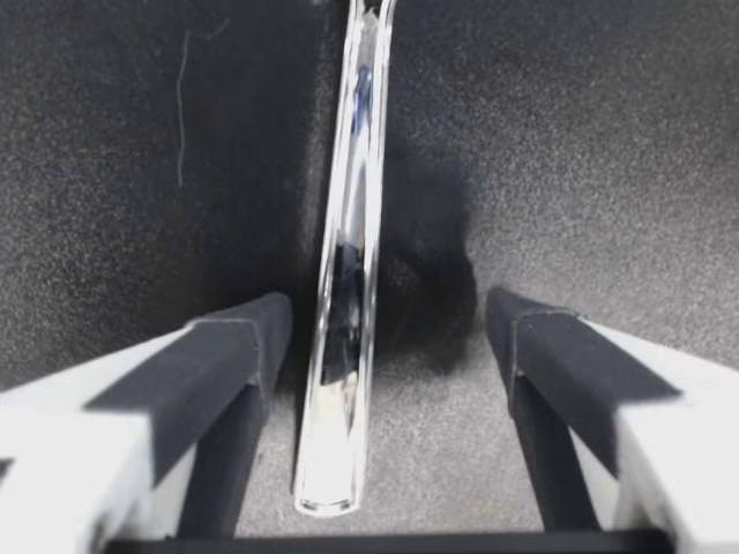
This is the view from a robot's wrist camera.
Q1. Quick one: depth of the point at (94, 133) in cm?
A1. 14.6

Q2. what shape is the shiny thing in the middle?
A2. long and thin with a rounded end

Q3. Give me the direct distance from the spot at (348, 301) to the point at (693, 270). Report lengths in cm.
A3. 8.4

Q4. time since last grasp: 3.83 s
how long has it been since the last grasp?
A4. 3.83 s

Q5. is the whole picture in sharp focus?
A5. no, the parts closest to the camera at the bottom corners are blurry.

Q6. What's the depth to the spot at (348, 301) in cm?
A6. 15.9

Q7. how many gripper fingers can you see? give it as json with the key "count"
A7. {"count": 2}

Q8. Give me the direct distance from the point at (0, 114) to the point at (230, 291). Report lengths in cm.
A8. 5.6

